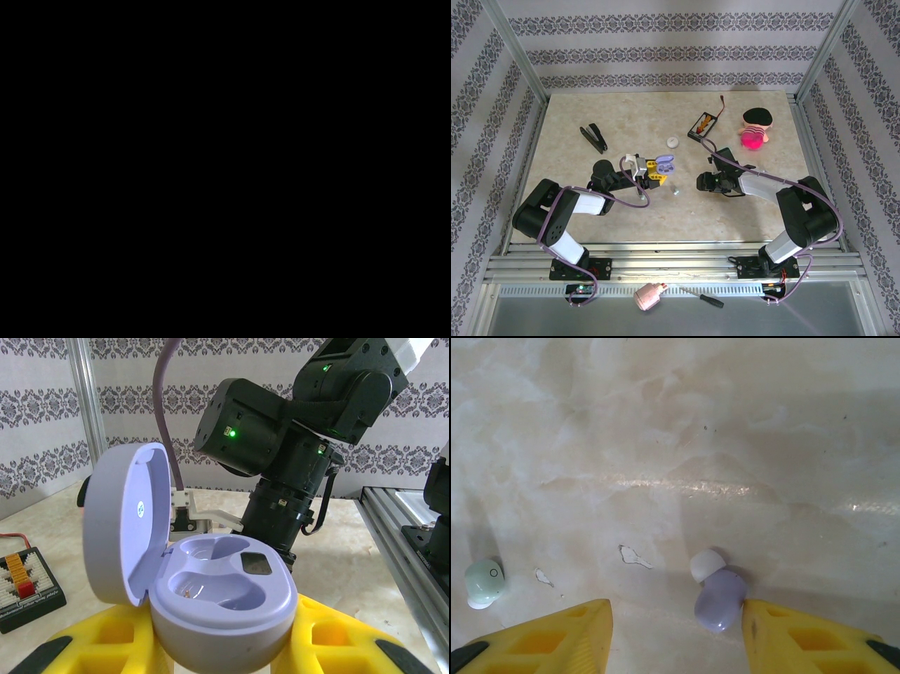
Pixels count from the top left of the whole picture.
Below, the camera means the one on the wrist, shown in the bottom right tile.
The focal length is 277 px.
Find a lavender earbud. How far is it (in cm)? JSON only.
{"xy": [719, 598], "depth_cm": 9.3}
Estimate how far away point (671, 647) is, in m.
0.111
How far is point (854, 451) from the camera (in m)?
0.083
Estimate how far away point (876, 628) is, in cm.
8.5
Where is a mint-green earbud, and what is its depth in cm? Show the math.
Position in the image: (483, 583)
Edge pixels: (482, 559), (488, 606)
Apparent span = sqrt((488 - 482)^2 + (606 - 559)^2) = 47 px
Real span ≈ 2.4 cm
Distance = focal length * real span / apparent span = 277 * 2.4 / 47 = 14.1 cm
